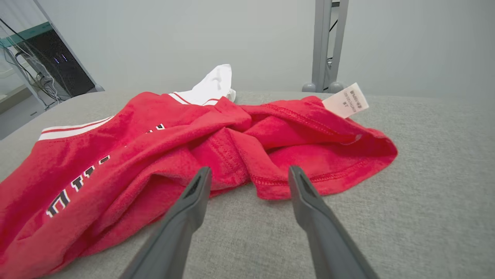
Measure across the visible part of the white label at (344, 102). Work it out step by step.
Real size ≈ 2.3 cm
Edges: (339, 92), (351, 114)
Size in pixels = √((351 - 339)² + (114 - 92)²) = 25 px
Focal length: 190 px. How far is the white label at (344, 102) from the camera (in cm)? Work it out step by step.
Depth = focal length × real size / size in pixels = 190 × 2.3 / 25 = 17.5 cm
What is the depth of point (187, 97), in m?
0.301
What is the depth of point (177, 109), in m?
0.241
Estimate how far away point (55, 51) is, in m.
1.119
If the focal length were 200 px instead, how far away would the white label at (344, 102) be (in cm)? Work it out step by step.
Depth = focal length × real size / size in pixels = 200 × 2.3 / 25 = 18.4 cm
